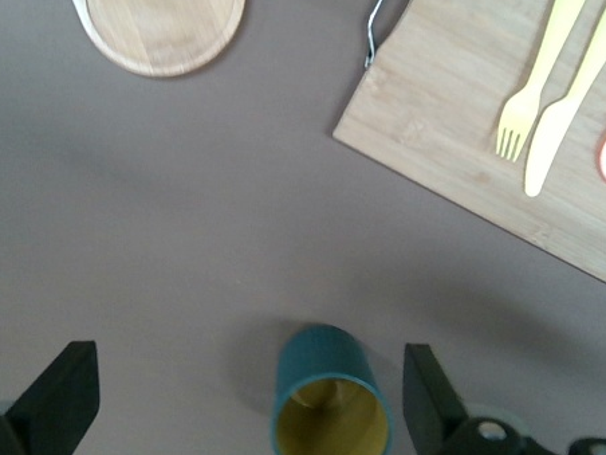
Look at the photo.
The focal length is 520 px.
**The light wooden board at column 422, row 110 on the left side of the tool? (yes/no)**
no

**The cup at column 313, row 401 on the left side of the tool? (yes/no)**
no

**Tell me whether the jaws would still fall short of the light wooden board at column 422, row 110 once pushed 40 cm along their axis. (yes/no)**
no

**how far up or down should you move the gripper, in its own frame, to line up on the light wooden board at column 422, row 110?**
0.09 m up

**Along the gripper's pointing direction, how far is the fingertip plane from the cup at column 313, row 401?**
approx. 0.26 m

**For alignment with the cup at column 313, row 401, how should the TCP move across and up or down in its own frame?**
0.04 m right / 0.15 m down

